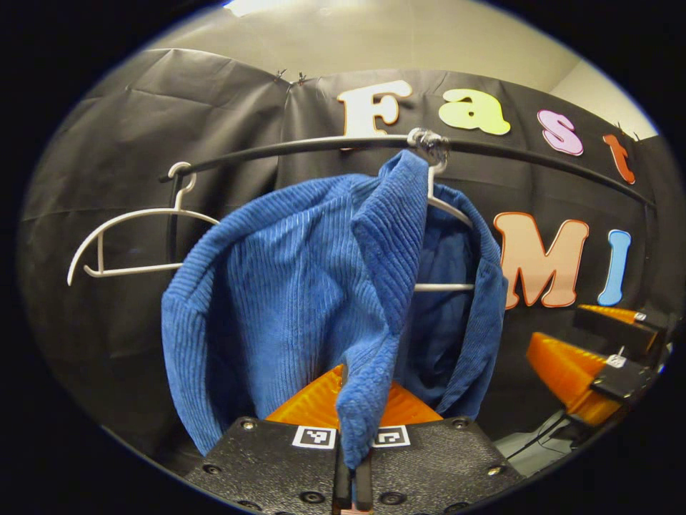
If I'm looking through this camera, how far away is the black rail @ (x=297, y=144) (cm)?
=> 23.0 cm
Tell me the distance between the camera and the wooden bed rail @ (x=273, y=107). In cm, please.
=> I can't spot any wooden bed rail.
